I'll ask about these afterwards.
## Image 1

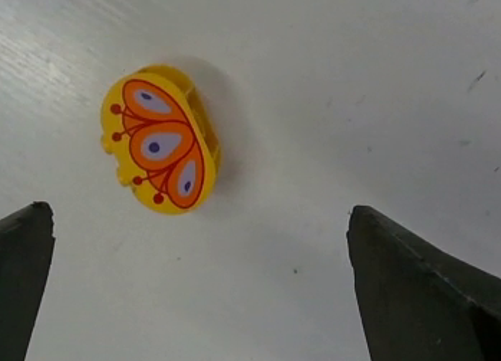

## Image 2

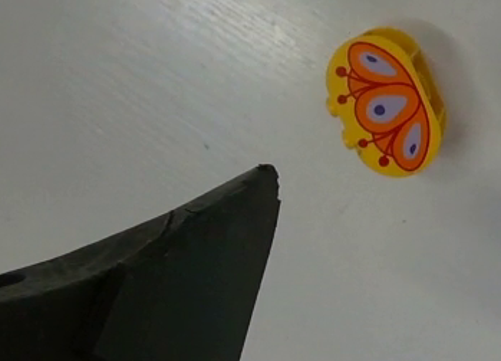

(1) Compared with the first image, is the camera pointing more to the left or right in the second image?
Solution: Left.
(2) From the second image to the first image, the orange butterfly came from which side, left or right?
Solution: Right.
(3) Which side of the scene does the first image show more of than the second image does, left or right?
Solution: Right.
